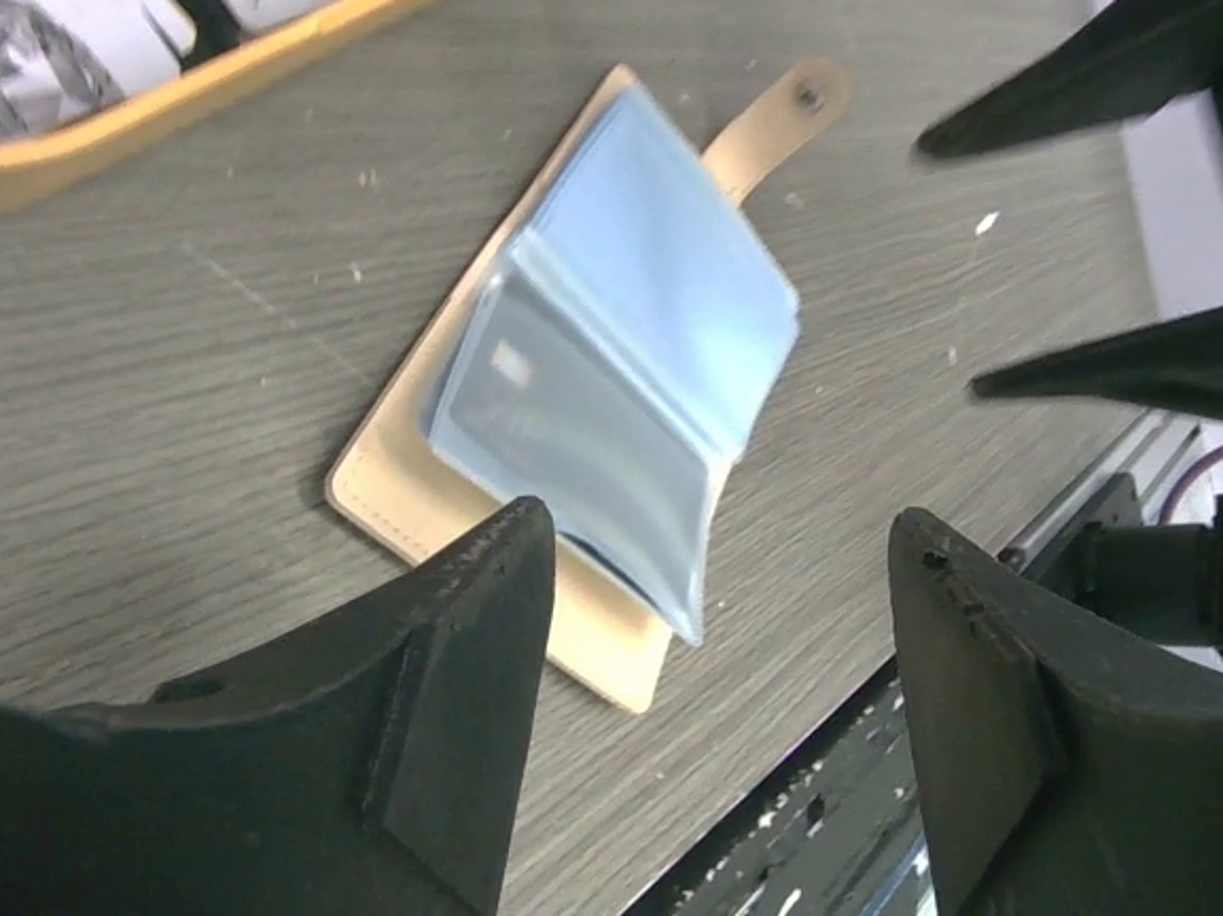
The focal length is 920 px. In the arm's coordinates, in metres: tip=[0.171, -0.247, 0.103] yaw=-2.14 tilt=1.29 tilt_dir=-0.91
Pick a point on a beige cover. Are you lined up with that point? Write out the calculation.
Beige cover: at (399, 492)
Going straight down, the gripper lands at: (413, 558)
Error right in the picture: about -0.006 m
Error up in the picture: about 0.014 m
Picture right, in the arm's axes = (cos(yaw), sin(yaw)) = (cos(-2.14), sin(-2.14)) = (-0.539, -0.842)
Picture up, in the arm's axes = (-sin(yaw), cos(yaw)) = (0.842, -0.539)
Move = error right * picture right + error up * picture up = -0.006 * (-0.539, -0.842) + 0.014 * (0.842, -0.539) = (0.015, -0.002) m
Target = tip + move = (0.171, -0.247) + (0.015, -0.002) = (0.186, -0.249) m
Distance to move = sqrt(0.015^2 + (-0.002)^2) = 0.015 m
Lined up (within 0.02 m)? 0.015 < 0.02, so yes
